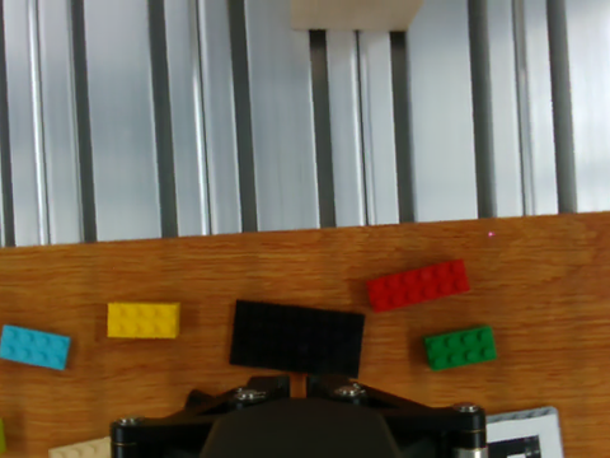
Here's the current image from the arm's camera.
greater longest dimension the black block at pixel <292, 339> vs the green Lego block at pixel <459, 349> = the black block
camera range to the black block at pixel <292, 339> = 28 cm
width (the black block at pixel <292, 339>) = 3 cm
the red block at pixel <400, 290> max extent = 5 cm
the green Lego block at pixel <459, 349> distance from viewpoint = 28 cm
the red block at pixel <400, 290> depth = 28 cm
